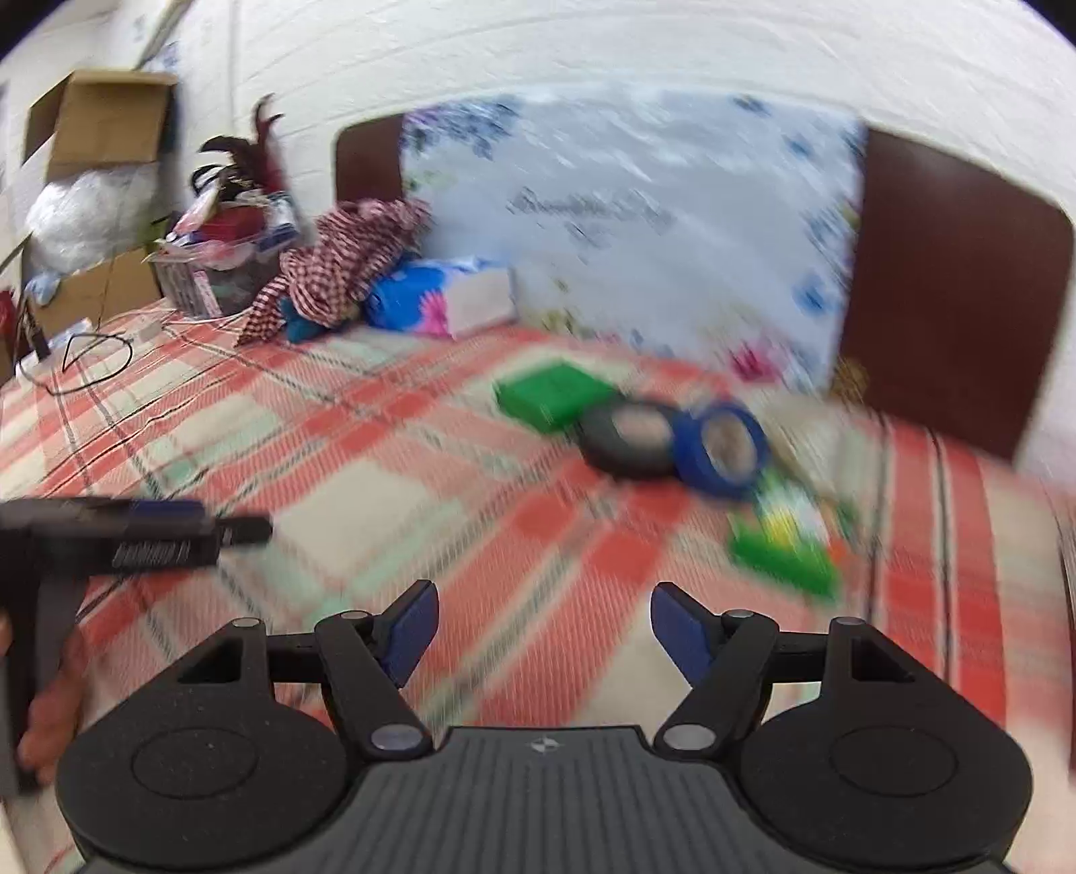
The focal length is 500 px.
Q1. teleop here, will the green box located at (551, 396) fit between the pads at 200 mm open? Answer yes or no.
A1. yes

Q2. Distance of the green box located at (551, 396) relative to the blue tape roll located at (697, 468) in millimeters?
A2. approximately 112 mm

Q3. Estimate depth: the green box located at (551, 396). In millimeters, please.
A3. approximately 329 mm

